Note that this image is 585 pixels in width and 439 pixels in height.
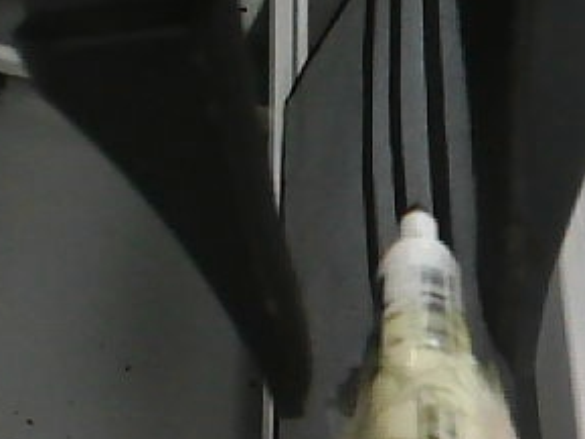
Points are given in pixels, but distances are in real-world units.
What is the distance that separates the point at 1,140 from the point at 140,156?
112.0 cm

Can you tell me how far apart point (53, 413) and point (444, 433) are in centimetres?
102.3

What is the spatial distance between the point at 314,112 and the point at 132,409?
51.7cm

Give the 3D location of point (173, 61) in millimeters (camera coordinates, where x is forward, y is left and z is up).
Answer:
(118, 13, 18)

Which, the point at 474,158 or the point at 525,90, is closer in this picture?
the point at 525,90

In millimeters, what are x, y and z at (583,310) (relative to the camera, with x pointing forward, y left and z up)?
(343, -104, -32)

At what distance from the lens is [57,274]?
115.6 centimetres

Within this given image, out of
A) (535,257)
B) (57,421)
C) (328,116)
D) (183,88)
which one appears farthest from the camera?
(57,421)

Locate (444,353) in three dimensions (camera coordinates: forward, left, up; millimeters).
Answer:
(134, -21, -18)

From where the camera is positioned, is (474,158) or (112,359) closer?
(474,158)

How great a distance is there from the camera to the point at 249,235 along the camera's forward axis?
0.134m

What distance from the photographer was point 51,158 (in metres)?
1.212

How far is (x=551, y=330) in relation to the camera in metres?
0.366

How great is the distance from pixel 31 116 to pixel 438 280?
113.0 centimetres

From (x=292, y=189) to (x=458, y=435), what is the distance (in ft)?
2.114

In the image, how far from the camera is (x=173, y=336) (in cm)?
117.1

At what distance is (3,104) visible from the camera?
4.003 feet

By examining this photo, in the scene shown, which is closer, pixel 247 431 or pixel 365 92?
pixel 365 92

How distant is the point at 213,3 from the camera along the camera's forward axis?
11.9 cm

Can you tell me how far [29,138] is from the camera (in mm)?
1213

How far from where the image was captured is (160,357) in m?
1.155

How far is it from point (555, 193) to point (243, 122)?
44 mm

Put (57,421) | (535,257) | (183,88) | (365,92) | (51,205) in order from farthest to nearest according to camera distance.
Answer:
(51,205)
(57,421)
(365,92)
(535,257)
(183,88)
